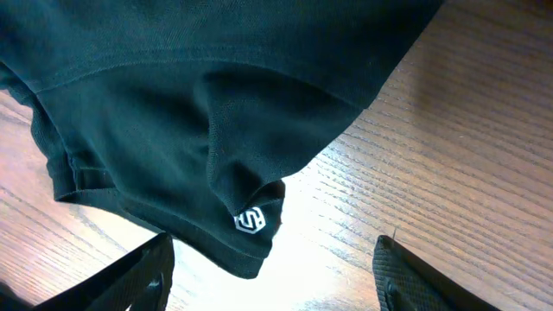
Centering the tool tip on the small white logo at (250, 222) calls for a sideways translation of 1.4 centimetres to the left.
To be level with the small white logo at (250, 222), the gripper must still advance 5.8 centimetres.
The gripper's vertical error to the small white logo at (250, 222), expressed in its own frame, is 3.1 centimetres down.
